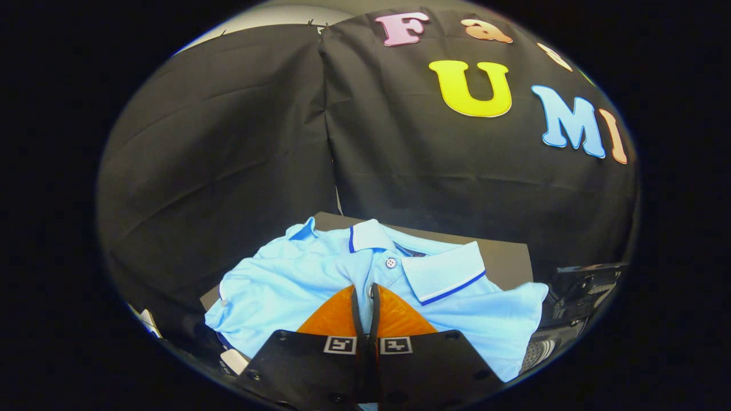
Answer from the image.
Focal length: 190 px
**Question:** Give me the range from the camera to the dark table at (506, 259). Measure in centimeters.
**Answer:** 19.6 centimeters.

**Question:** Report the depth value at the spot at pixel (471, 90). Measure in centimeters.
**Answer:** 47.4 centimeters.

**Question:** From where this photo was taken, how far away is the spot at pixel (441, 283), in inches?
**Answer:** 6.0 inches.

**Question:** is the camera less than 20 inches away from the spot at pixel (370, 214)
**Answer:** No.

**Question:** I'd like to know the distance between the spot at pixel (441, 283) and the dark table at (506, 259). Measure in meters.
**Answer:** 0.126 meters.

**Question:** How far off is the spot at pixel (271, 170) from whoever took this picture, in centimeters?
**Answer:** 60.8 centimeters.

